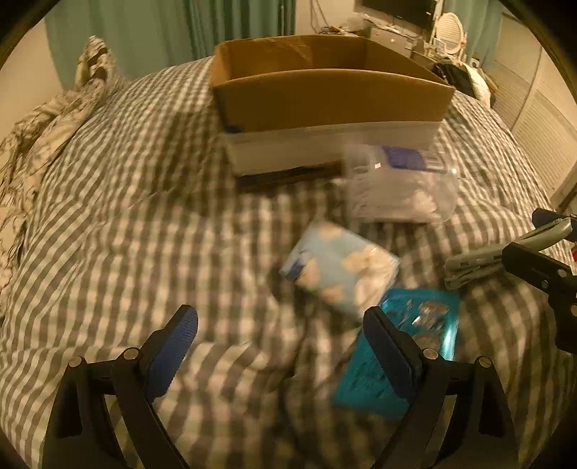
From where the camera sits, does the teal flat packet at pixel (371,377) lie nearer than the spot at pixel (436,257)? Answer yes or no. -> Yes
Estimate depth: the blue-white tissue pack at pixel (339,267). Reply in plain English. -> The depth is 13.6cm.
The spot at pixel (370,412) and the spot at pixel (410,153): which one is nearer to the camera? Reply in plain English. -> The spot at pixel (370,412), by the look of it.
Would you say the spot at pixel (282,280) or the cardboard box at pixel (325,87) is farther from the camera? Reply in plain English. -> Looks like the spot at pixel (282,280).
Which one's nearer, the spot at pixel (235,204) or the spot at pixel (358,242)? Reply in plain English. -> The nearer one is the spot at pixel (358,242).
